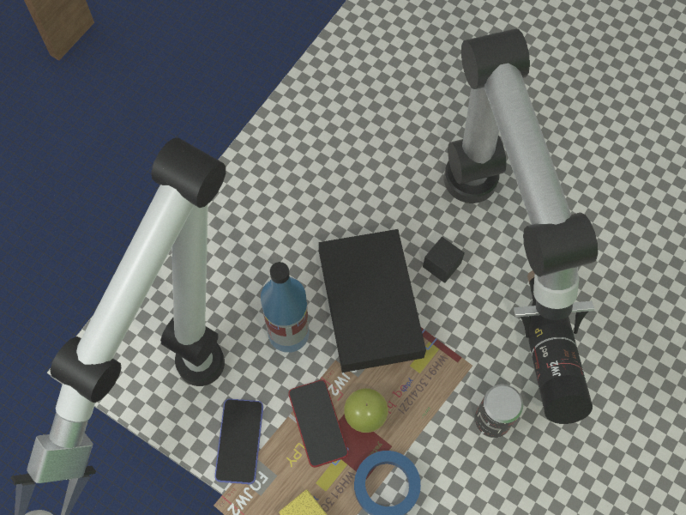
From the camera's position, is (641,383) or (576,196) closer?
(641,383)

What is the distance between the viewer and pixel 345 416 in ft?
5.34

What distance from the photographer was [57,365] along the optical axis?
1.28 meters

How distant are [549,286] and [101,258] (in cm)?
163.4

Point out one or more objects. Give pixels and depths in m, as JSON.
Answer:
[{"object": "can", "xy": [498, 410], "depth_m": 1.542}, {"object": "cube", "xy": [443, 259], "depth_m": 1.723}]

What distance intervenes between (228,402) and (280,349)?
133 millimetres

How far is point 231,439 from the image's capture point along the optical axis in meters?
1.63

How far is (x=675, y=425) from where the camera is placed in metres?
1.66

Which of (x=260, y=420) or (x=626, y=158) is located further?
(x=626, y=158)

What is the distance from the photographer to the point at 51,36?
9.514ft

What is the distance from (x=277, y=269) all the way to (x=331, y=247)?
0.30 meters

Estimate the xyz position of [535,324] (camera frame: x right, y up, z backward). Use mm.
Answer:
(326, -114, -1583)

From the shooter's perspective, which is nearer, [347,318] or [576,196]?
[347,318]

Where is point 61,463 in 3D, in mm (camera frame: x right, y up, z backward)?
(-402, -294, -1332)

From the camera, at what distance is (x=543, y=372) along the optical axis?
4.975 ft

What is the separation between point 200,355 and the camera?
154.0cm

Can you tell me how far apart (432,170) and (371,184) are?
12.6 centimetres

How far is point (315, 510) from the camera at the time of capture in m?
1.56
